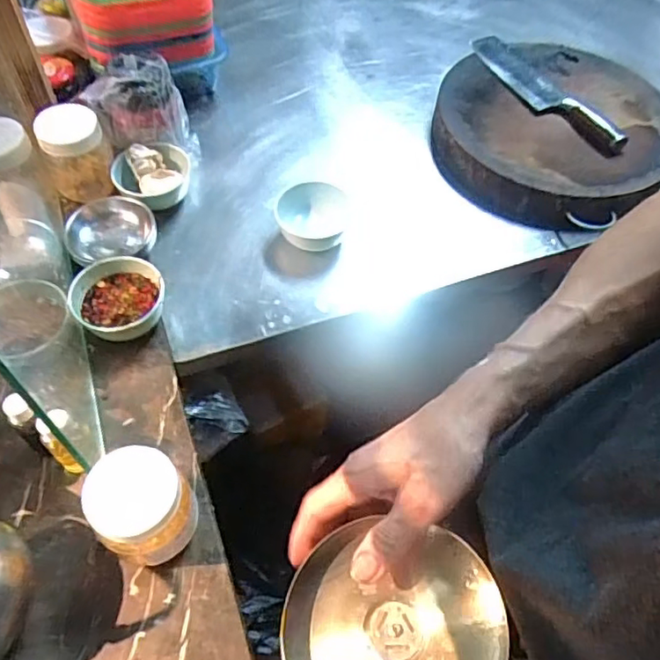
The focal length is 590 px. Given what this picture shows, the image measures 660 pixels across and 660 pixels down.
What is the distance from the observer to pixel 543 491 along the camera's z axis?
0.357m

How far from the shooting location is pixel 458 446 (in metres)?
0.366

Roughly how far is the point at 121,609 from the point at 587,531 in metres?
0.413

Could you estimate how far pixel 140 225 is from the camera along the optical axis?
73.9cm

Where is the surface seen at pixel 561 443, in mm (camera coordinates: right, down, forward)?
(147, 72, 373)

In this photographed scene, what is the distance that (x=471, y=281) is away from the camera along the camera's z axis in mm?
773

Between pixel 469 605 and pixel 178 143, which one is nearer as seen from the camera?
pixel 469 605

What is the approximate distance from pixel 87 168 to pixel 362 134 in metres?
0.393

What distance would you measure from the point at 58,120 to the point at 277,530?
0.829 m

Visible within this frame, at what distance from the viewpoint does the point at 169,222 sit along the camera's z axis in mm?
792

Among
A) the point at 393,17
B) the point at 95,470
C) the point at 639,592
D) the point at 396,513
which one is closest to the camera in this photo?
the point at 639,592

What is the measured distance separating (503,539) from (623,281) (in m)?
0.189

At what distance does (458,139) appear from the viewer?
2.703 ft

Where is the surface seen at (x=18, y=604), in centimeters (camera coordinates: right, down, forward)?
(-26.2, 23.1, 49.4)

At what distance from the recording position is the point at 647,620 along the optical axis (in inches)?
9.35

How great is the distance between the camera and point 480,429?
0.369m

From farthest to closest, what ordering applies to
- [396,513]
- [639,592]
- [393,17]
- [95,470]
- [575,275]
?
[393,17] → [95,470] → [575,275] → [396,513] → [639,592]

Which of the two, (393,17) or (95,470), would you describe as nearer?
(95,470)

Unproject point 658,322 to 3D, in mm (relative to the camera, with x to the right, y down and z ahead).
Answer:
(220, -5, 392)

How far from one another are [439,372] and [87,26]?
700 millimetres

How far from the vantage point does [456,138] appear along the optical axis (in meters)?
0.825

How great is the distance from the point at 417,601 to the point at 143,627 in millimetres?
271

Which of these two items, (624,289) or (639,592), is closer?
(639,592)
